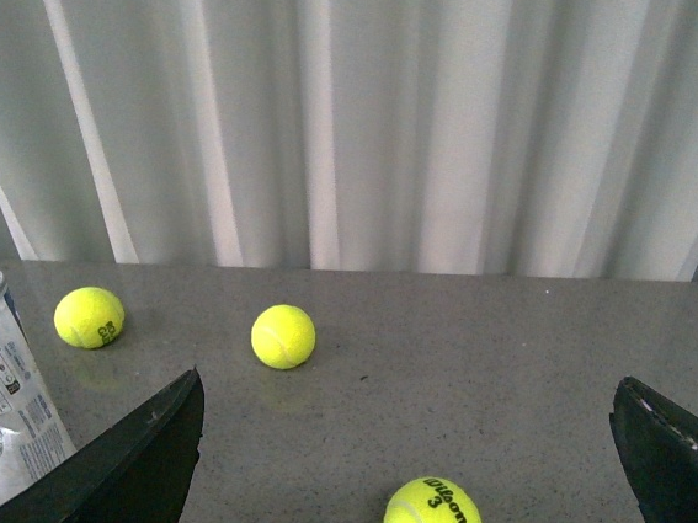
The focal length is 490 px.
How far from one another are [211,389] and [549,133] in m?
0.527

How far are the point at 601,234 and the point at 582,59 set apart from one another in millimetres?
249

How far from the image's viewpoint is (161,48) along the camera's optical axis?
24.48 inches

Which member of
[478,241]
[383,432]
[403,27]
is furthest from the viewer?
[478,241]

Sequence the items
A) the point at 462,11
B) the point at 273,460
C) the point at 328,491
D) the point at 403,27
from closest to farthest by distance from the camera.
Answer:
1. the point at 328,491
2. the point at 273,460
3. the point at 462,11
4. the point at 403,27

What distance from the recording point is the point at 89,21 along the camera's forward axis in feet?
1.905

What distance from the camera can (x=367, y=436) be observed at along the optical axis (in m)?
0.451

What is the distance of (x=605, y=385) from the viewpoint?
511 millimetres

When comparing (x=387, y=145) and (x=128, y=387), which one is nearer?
(x=128, y=387)

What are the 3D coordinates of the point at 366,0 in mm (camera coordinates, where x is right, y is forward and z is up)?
(20, 560, 294)

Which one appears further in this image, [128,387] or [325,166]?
[325,166]

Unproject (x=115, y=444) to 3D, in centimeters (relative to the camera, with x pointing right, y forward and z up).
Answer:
(-3.6, 7.5, -2.8)

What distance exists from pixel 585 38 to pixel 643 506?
0.617 meters

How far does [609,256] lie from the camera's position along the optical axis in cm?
73.8

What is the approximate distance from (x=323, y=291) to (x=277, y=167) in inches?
7.27

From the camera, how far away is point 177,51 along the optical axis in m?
0.614

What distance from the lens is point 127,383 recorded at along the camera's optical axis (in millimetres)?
518

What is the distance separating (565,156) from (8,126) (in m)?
0.737

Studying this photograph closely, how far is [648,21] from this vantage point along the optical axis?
549mm

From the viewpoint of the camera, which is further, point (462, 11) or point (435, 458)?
point (462, 11)

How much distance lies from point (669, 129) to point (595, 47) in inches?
6.58

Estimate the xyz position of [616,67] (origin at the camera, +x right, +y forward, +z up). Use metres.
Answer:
(0.313, 0.570, 0.228)

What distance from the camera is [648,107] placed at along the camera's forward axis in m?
0.620
